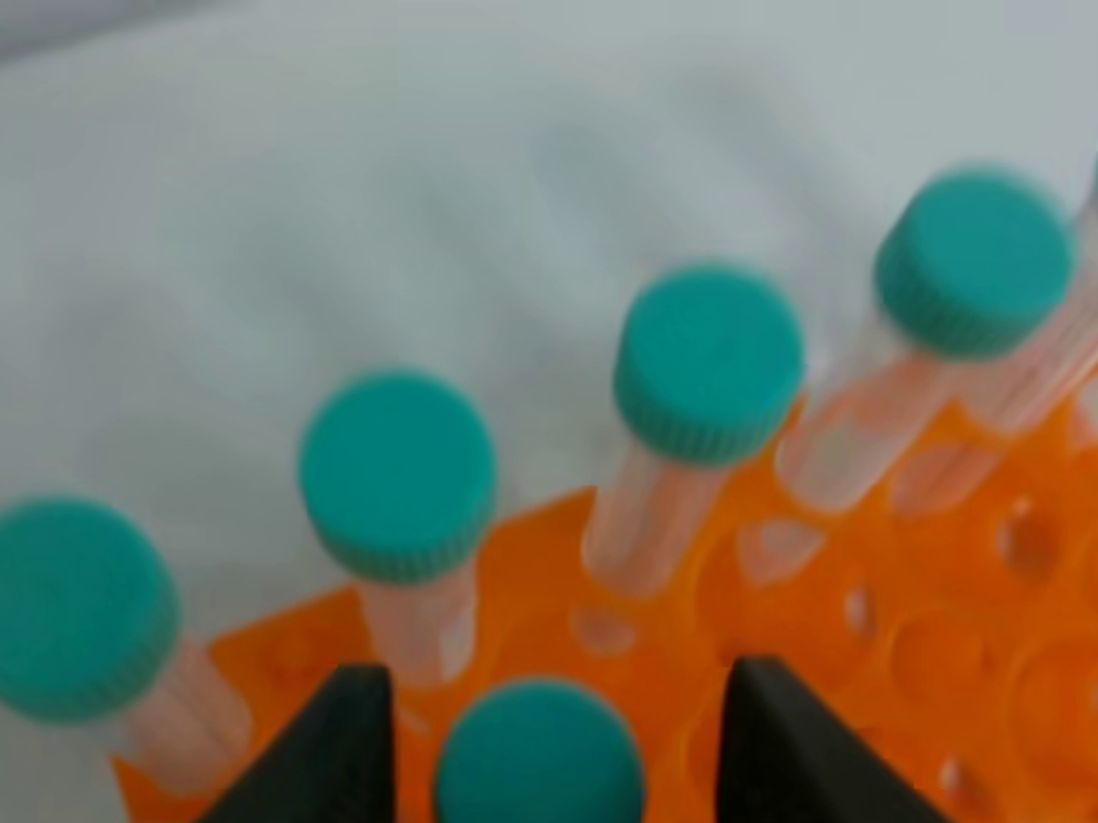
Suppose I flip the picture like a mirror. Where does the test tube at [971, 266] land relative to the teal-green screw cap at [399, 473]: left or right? left
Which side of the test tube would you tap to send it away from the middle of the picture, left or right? left
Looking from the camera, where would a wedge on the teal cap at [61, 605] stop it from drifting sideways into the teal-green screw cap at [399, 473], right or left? right
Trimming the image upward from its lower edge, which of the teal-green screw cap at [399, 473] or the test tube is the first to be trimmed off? the teal-green screw cap
